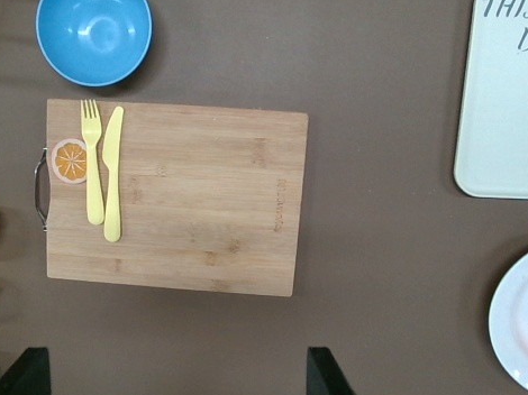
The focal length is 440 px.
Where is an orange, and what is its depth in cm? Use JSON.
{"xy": [70, 153], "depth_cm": 55.3}
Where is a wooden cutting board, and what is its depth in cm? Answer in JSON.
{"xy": [211, 175], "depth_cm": 54.8}
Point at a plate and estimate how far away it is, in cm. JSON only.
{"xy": [526, 305], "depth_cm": 55.6}
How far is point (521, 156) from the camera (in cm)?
53.5
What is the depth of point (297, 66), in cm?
53.6
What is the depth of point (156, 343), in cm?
59.9
